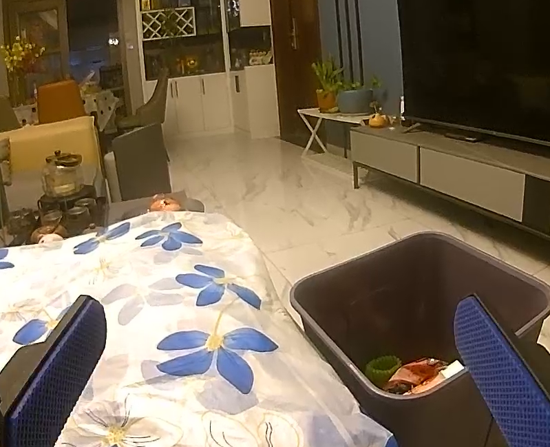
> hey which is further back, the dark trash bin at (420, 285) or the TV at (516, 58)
the TV
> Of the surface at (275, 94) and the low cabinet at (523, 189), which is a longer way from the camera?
the surface at (275, 94)
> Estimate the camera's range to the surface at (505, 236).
1.74m
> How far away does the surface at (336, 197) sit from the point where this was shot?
2.56m
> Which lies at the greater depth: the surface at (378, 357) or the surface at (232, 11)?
the surface at (232, 11)
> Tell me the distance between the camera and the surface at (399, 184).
2.63m
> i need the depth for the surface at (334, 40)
3.26m
